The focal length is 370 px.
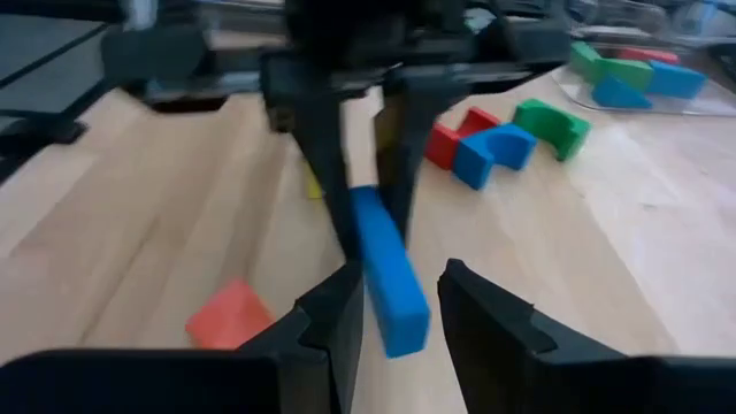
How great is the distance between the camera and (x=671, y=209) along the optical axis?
289 millimetres

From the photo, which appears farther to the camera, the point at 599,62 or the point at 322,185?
the point at 599,62

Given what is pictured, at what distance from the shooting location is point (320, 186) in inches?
6.02

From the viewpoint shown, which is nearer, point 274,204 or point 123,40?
point 123,40

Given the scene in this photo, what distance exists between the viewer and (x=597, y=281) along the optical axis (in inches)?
9.07

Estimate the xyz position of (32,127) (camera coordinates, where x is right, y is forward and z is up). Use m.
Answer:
(-0.270, 0.295, 0.065)

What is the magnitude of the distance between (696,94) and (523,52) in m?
0.44

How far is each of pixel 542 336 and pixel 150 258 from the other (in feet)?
0.73

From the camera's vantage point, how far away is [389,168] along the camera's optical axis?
0.17m

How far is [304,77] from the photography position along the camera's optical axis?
0.14m

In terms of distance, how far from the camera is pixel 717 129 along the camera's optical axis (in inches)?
15.64

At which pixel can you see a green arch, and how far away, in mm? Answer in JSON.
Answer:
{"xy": [552, 124], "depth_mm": 336}

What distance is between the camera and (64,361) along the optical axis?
34 millimetres

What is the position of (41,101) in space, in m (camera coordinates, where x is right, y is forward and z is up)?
(-0.295, 0.331, 0.096)

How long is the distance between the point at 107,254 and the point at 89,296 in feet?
0.09

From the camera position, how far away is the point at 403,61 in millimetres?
152

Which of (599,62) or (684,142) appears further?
(599,62)

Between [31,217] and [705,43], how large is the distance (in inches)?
29.95
